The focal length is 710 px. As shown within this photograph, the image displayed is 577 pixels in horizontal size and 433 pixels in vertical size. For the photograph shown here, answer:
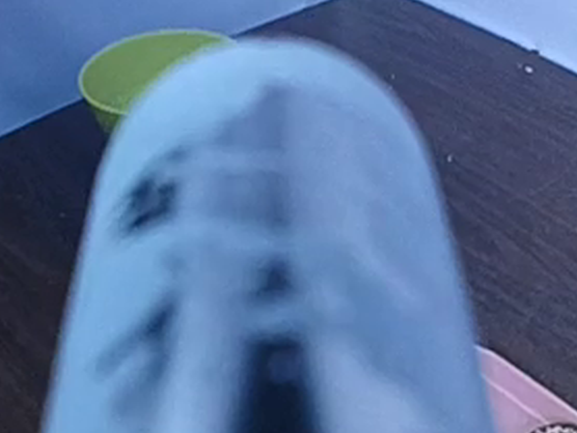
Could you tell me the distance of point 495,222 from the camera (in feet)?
1.346

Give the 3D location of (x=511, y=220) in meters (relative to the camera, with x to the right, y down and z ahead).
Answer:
(0.135, 0.002, 0.412)

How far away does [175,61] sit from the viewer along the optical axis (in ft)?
1.601

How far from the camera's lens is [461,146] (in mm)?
468

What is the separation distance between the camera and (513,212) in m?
0.416

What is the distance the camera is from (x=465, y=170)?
448mm

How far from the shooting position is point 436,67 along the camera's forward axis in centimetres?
55.1

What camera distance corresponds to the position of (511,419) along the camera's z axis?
30.2 cm

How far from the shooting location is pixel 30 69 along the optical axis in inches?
20.93

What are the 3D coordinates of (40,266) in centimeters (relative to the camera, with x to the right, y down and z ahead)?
(-14.0, 2.7, 38.0)

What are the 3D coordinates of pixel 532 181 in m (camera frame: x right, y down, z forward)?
(0.159, -0.024, 0.442)

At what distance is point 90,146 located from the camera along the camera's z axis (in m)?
0.468
